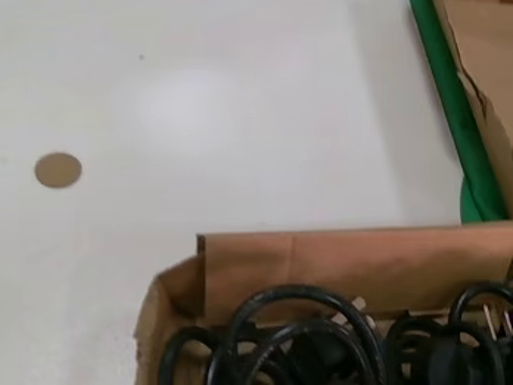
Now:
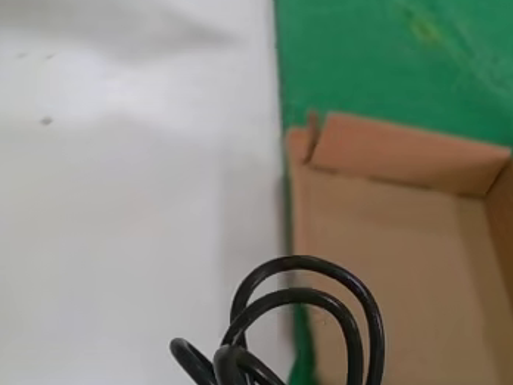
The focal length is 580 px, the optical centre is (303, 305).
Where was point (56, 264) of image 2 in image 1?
[210, 96]
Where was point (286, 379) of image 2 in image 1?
[459, 192]
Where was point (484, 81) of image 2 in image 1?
out of view
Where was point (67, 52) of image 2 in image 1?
out of view
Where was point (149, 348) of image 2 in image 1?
[319, 168]
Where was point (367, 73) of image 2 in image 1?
out of view
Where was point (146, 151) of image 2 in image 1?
out of view
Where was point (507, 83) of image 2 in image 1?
out of view
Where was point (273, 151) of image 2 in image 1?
out of view
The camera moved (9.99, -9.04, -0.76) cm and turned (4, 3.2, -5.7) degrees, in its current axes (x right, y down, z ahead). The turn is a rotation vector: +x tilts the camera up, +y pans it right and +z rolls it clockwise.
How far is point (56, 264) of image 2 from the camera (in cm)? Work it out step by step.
Match in image 1: (210, 96)
Lens distortion: small
With the camera's turn undone = (210, 96) rotated by (-4, -3.2, 5.7) degrees = (198, 129)
Disparity in x = 198 − 56 = 142 px
Pixels from centre = 198 − 303 = -105 px
Depth = (focal length × move right − pixels from centre × move ahead) ÷ disparity = (580 × 9.99 − (-105) × (-0.76)) ÷ 142 = (5794.2 − 79.8) ÷ 142 = 5714.4 ÷ 142 = 40.2 cm
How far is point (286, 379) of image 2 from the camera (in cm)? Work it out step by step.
Match in image 1: (459, 192)
Lens distortion: small
With the camera's turn undone = (459, 192) rotated by (-4, -3.2, 5.7) degrees = (432, 249)
Disparity in x = 432 − 286 = 146 px
Pixels from centre = 432 − 303 = 129 px
Depth = (focal length × move right − pixels from centre × move ahead) ÷ disparity = (580 × 9.99 − 129 × (-0.76)) ÷ 146 = (5794.2 − (-98.04)) ÷ 146 = 5892.24 ÷ 146 = 40.4 cm
